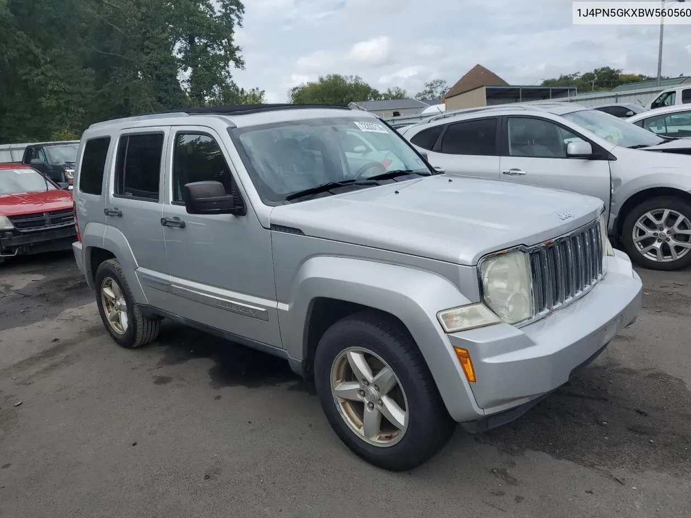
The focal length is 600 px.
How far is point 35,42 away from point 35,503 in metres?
35.8

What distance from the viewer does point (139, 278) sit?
4.72 metres

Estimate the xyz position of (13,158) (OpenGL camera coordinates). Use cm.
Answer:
(-1367, 412, -2462)

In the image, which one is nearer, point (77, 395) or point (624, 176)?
point (77, 395)

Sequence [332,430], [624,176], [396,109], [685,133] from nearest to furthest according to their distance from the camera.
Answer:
1. [332,430]
2. [624,176]
3. [685,133]
4. [396,109]

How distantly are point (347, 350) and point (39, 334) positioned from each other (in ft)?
14.2

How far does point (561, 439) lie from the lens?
3298 millimetres

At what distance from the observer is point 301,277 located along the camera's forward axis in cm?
326

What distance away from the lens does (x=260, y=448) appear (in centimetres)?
349

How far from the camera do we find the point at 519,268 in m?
2.81

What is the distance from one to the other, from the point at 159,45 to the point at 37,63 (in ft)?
23.2

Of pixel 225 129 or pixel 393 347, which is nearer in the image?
pixel 393 347

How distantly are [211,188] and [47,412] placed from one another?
2.14 metres

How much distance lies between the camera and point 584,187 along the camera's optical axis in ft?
21.6

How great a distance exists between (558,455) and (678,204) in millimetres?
4070

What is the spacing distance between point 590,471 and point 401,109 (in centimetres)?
6353

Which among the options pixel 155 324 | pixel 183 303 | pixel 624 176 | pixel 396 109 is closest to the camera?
pixel 183 303

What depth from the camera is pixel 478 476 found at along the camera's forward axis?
3053 mm

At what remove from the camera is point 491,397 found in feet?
8.54

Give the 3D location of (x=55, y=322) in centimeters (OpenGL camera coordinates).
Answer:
(-313, -68, -644)

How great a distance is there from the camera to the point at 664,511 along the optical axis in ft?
8.71

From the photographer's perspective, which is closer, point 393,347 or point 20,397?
point 393,347

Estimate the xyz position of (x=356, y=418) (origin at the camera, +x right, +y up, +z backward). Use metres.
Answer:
(0.06, -0.87, -3.26)
